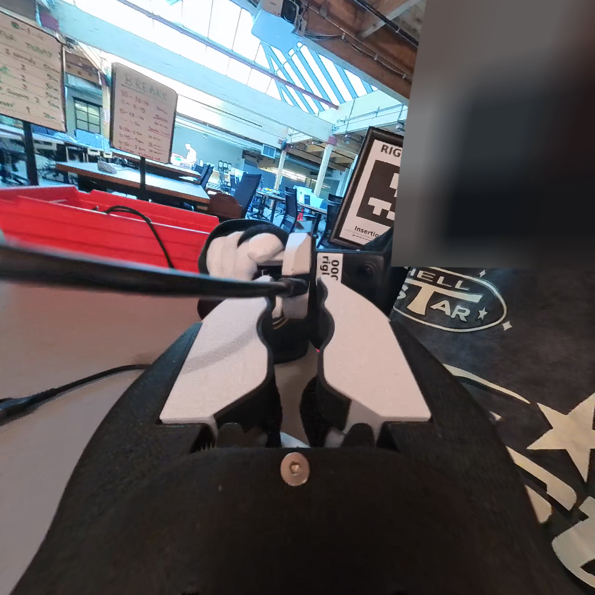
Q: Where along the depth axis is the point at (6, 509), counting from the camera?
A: about 13.3 centimeters
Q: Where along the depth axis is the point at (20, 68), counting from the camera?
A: about 92.1 centimeters
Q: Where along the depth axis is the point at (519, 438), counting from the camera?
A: about 18.8 centimeters
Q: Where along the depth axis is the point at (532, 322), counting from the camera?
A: about 19.5 centimeters
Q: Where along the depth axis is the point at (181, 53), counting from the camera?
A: about 485.2 centimeters
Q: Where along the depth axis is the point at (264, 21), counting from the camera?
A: about 284.5 centimeters
